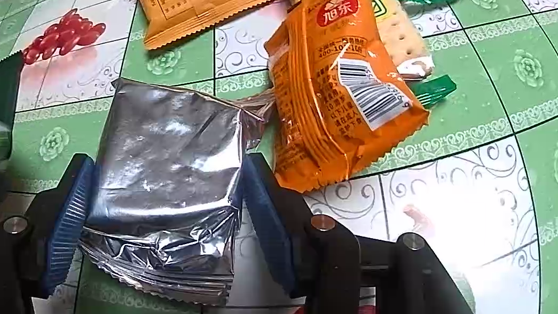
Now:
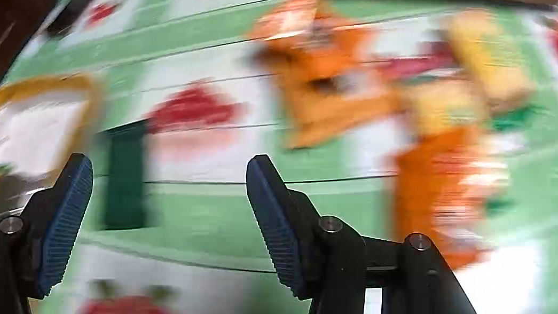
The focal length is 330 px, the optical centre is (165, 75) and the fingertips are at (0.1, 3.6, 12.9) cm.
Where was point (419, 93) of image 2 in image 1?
out of view
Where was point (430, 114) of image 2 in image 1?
out of view
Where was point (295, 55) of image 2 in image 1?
out of view
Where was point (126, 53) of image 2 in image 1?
[19, 4]
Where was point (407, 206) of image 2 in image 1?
[279, 97]
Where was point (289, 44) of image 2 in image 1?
out of view
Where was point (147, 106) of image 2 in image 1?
[23, 44]
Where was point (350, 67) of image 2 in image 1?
out of view
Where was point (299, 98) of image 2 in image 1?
out of view
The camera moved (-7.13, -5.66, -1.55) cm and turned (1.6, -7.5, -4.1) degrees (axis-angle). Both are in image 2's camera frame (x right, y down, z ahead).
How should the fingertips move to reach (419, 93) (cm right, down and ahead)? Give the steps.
In image 1: out of view, so can't triangulate
Estimated depth ≈ 16.5 cm
Right of the camera ≈ 16.3 cm
Down from the camera ≈ 1.1 cm
From the fingertips = (right, down, depth) - fingertips = (16.3, 1.1, 16.5) - (0.1, 3.6, 12.9) = (16.2, -2.5, 3.6) cm
Is that point where the fingertips would close? no
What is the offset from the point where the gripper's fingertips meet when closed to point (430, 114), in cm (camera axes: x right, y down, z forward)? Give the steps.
In image 1: out of view, so can't triangulate
Estimated depth ≈ 15.1 cm
Right of the camera ≈ 16.1 cm
Down from the camera ≈ 2.3 cm
From the fingertips = (right, down, depth) - fingertips = (16.1, 2.3, 15.1) - (0.1, 3.6, 12.9) = (16.0, -1.3, 2.2) cm
Is that point where the fingertips would close? no
